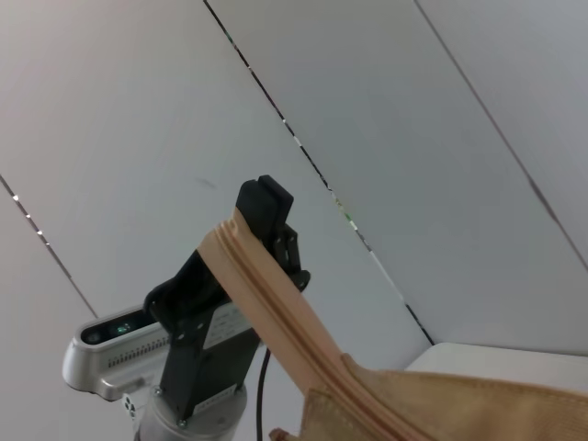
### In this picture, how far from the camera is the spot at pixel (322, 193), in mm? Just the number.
903

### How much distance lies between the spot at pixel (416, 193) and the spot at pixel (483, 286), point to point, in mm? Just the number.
148

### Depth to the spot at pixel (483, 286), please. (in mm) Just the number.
728

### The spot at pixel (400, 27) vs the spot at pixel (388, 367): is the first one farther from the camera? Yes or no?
no

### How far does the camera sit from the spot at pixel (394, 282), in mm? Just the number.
908

